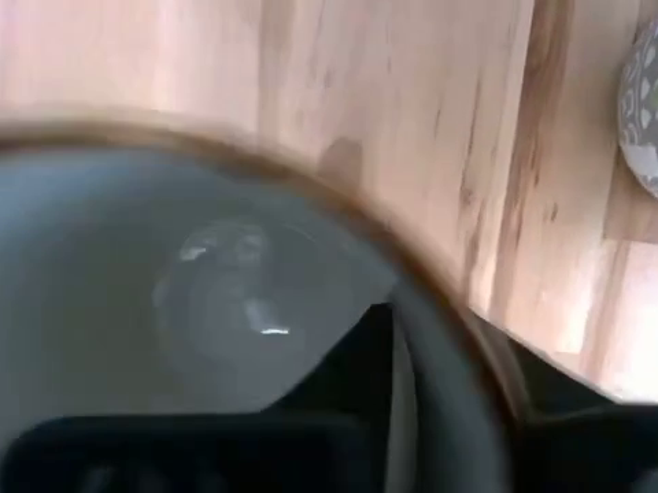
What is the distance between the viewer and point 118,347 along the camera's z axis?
15.3 centimetres

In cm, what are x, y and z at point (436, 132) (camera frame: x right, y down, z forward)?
(4.0, -4.2, 16.0)

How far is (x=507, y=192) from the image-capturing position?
16.4 centimetres

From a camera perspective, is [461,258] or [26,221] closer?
[26,221]

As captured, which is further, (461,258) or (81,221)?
(461,258)

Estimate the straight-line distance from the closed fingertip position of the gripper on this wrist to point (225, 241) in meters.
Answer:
0.07

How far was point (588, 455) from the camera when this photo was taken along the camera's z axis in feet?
0.14

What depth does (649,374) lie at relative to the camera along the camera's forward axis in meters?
0.17

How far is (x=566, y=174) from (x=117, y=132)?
0.535ft

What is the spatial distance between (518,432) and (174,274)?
120 mm

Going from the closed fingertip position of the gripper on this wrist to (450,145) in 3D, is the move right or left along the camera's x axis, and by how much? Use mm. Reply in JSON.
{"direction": "right", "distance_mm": 23}

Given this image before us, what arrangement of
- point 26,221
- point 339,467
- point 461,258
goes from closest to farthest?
point 339,467 → point 26,221 → point 461,258

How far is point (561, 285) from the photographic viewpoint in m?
0.17

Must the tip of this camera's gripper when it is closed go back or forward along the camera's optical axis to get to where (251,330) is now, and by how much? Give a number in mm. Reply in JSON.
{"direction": "forward", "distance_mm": 47}

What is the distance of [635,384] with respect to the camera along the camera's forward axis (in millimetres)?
175

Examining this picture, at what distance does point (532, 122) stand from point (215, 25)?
11.9 cm

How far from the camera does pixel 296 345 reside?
15.6 cm

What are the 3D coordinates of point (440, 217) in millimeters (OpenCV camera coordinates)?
(42, -11, 164)

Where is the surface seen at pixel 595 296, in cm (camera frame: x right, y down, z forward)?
(10.9, 2.0, 17.0)

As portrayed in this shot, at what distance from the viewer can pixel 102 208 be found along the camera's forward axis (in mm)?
144

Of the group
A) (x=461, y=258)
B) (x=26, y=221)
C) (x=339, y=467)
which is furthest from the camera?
(x=461, y=258)

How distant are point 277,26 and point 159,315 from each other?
105 millimetres

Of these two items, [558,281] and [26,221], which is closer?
[26,221]

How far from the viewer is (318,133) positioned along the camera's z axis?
158 mm

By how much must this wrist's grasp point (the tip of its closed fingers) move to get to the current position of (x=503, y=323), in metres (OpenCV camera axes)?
(0.047, 0.012, 0.062)

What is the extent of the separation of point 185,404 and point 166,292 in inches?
1.55

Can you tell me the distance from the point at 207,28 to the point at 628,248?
0.18 meters
